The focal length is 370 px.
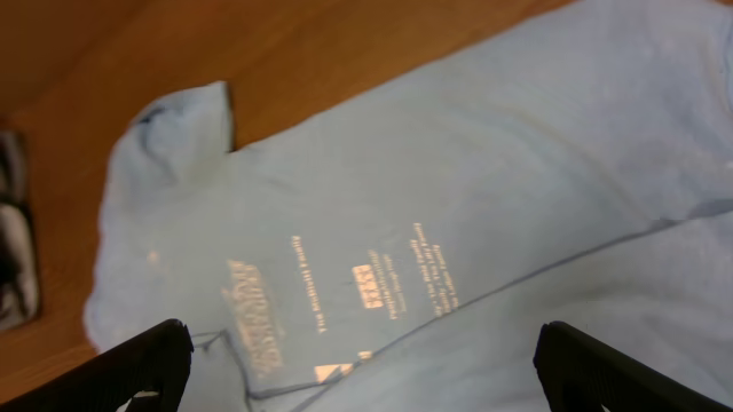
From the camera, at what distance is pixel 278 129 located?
1.263 ft

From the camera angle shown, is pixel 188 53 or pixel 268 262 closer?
pixel 268 262

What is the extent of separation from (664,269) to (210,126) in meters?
0.44

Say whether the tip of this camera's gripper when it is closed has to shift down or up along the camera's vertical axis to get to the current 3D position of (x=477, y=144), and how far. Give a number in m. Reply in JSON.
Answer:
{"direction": "up", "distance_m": 0.085}

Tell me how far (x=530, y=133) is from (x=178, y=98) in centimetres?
37.6

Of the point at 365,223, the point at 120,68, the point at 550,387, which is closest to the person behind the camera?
the point at 550,387

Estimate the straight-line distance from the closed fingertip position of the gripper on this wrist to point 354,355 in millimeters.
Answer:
276

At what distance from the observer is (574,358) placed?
0.08m

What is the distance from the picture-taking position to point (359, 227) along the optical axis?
0.35m

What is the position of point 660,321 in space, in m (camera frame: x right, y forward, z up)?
(0.211, 0.261, -0.083)

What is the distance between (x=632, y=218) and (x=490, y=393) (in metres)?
0.17

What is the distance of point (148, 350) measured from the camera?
0.251 feet

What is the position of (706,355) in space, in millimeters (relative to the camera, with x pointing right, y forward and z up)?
(234, 252, -103)

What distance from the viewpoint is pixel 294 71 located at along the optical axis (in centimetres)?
37.9

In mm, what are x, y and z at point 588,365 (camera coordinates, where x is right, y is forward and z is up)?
(46, 74, -33)

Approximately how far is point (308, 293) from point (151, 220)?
23.2cm

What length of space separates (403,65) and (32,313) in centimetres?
60.7

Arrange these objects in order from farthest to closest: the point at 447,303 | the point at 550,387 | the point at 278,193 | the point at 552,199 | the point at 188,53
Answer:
the point at 188,53, the point at 278,193, the point at 447,303, the point at 552,199, the point at 550,387

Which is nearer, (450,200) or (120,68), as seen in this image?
(450,200)

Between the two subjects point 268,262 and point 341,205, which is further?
point 268,262

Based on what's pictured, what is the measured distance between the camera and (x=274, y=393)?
38.2 centimetres

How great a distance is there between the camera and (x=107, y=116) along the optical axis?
1.597ft

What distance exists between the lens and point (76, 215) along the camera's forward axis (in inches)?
20.00

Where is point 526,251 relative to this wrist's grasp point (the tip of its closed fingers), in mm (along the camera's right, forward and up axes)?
(130, 200, -2)

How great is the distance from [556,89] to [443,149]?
97 mm

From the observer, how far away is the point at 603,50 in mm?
277

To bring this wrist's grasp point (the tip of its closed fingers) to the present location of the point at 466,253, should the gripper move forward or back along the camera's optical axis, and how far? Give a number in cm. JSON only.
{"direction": "forward", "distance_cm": 21.8}
